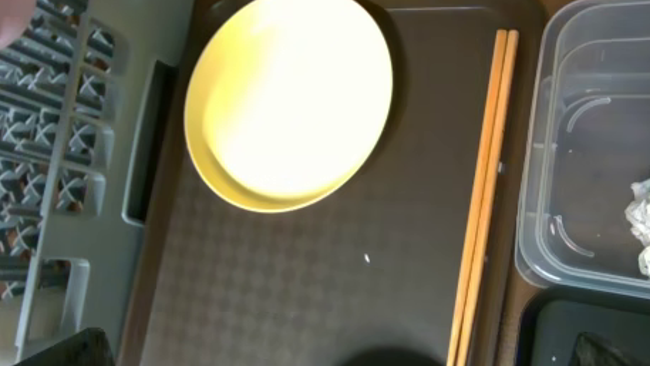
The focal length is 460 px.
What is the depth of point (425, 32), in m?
0.35
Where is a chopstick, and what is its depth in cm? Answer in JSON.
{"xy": [501, 106], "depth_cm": 31.4}
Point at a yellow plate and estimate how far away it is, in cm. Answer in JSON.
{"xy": [289, 94], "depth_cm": 38.4}
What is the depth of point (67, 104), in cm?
34.5
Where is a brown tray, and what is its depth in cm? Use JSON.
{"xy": [270, 318], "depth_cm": 36.2}
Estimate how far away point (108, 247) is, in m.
0.38
